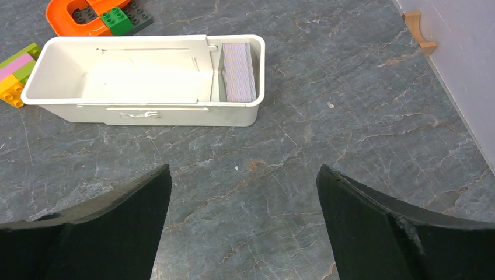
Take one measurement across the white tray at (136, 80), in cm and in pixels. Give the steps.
Real span ~ 10.7 cm
Opposite edges: (143, 36), (143, 125)
Apparent span = 125 - 36 = 89 px
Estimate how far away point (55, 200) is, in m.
0.293
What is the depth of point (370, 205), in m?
0.087
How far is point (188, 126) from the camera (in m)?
0.321
